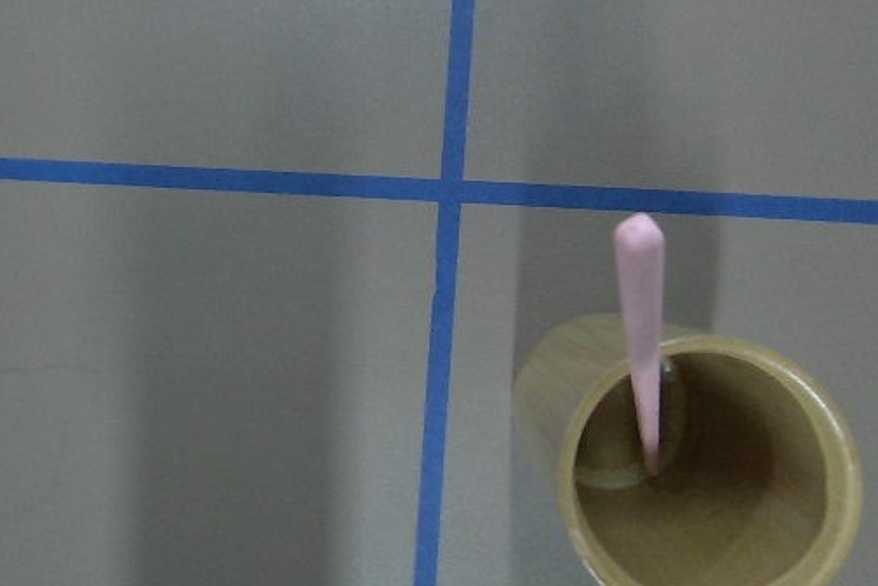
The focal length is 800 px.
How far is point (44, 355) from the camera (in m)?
0.37
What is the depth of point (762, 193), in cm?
34.2
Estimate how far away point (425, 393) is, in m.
0.35
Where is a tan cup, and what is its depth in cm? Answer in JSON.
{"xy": [720, 545], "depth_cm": 25.8}
